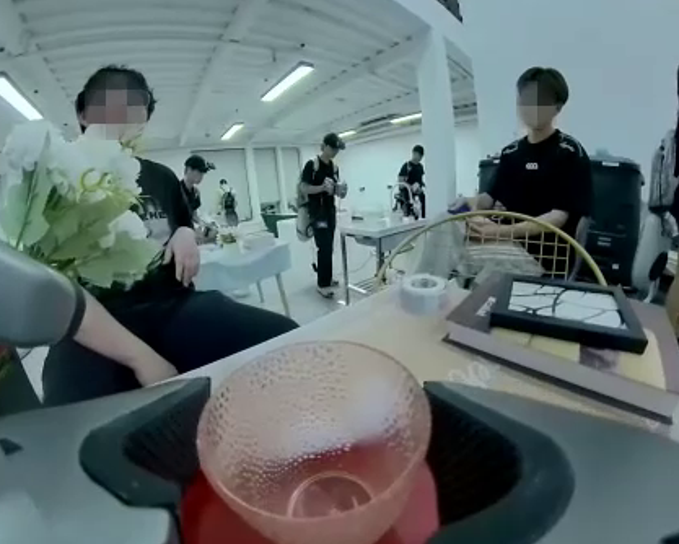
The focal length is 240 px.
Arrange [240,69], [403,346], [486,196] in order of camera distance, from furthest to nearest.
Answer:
[240,69] > [486,196] > [403,346]

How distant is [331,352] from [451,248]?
913 mm

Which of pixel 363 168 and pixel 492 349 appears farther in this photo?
pixel 363 168

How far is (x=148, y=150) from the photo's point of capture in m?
3.777

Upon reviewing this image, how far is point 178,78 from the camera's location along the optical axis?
2085mm

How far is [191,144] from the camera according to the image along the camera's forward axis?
412.5cm

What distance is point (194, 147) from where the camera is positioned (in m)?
4.170

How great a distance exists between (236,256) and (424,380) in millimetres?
1590

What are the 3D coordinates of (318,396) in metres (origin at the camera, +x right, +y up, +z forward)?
(-0.008, -0.051, 0.095)

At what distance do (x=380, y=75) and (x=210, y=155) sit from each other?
3546 mm

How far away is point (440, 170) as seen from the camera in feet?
6.774

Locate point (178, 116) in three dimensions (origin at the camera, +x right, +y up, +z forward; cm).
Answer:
(-258.2, 251.1, 304.7)

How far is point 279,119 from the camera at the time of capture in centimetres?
391.4

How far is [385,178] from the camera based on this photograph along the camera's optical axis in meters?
4.907

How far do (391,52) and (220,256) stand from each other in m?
2.975

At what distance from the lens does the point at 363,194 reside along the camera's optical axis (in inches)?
204.94

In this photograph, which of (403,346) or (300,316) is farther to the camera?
(300,316)
